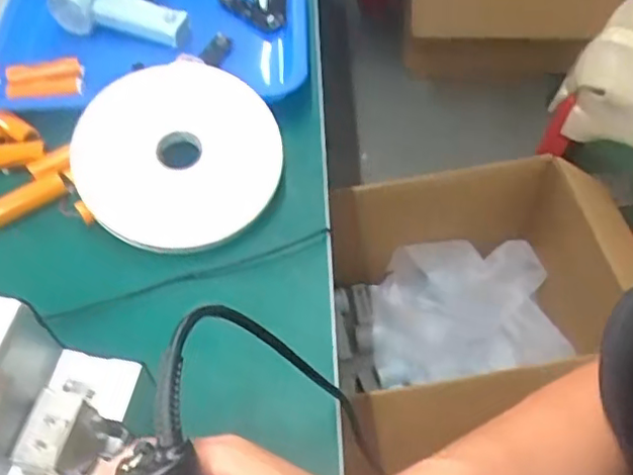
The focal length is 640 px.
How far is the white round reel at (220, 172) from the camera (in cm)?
57.0
